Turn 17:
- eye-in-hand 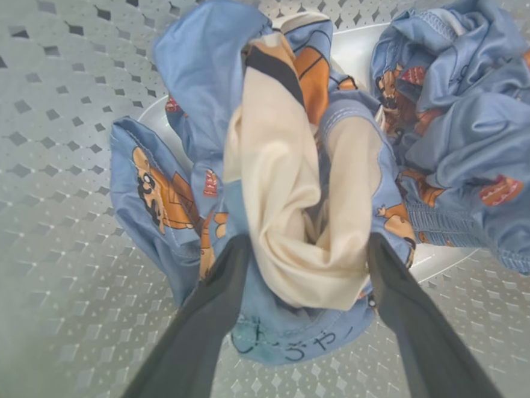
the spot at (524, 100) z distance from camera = 11.1 cm
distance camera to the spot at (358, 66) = 19.0 cm
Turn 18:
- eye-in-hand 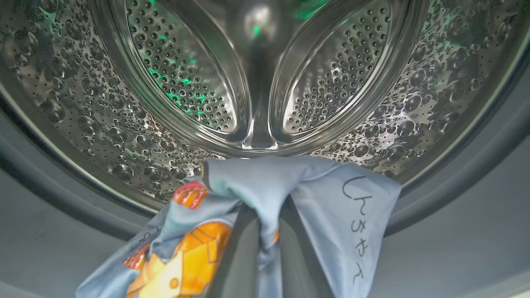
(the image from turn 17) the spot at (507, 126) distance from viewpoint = 10.7 cm
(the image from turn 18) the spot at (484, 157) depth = 15.5 cm
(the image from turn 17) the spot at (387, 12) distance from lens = 18.2 cm
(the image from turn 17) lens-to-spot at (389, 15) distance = 18.3 cm
